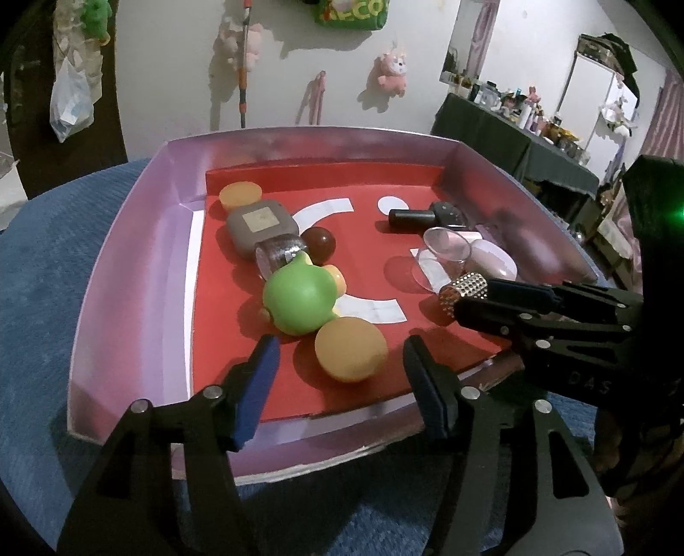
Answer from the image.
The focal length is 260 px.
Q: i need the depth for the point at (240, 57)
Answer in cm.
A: Maybe 78.7 cm.
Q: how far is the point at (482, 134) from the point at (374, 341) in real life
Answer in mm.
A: The distance is about 1407 mm.
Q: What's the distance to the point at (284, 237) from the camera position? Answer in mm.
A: The depth is 168 mm.
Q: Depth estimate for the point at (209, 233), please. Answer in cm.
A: It's about 19.6 cm away.
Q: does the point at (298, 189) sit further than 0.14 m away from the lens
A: yes
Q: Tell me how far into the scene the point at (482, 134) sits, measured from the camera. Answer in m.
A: Estimated at 1.080 m.
